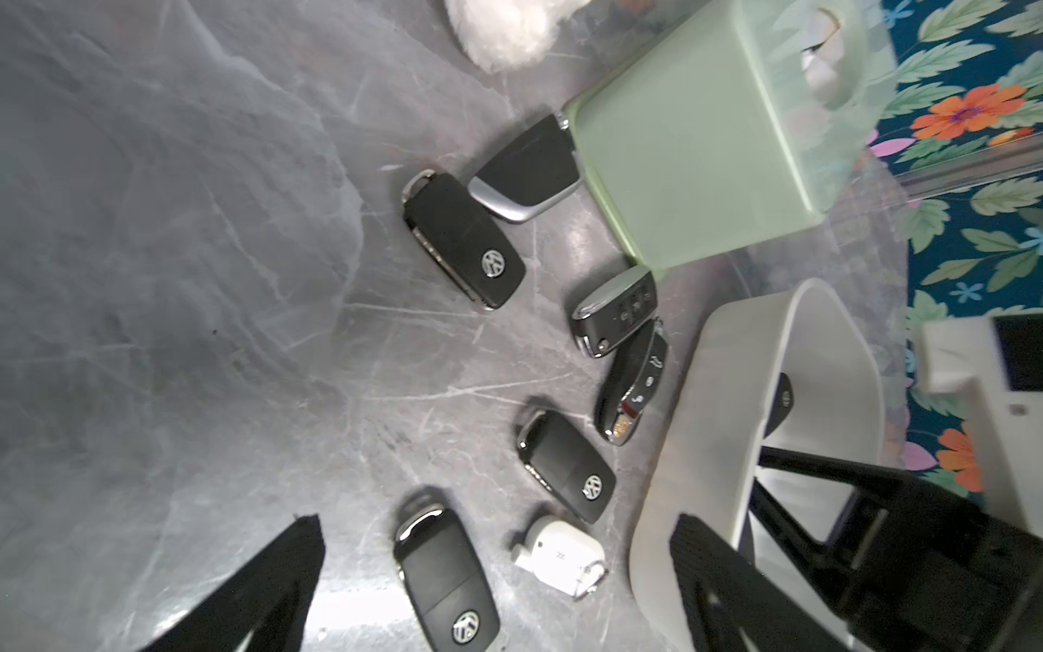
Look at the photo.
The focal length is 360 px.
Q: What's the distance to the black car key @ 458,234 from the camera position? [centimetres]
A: It's roughly 17 cm from the lens.
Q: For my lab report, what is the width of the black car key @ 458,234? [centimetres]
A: Looks like 3 cm.
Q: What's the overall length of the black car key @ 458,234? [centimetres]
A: Around 7 cm, longest side.
